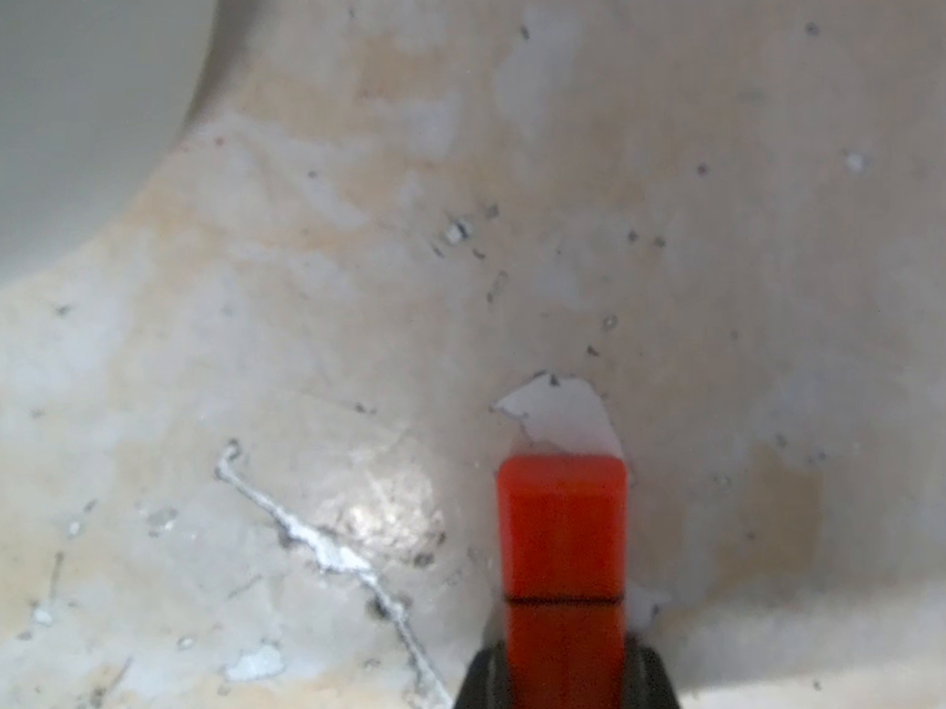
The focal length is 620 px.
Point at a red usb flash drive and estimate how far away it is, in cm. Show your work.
Position in the image: (562, 542)
Endpoints: (507, 631), (625, 631)
Apparent span = 625 - 507 = 118 px
Real span ≈ 1.6 cm
Distance = focal length × real span / apparent span = 620 × 1.6 / 118 = 8.4 cm
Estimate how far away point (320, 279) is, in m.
0.077
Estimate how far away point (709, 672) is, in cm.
9.5
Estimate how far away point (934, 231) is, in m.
0.075
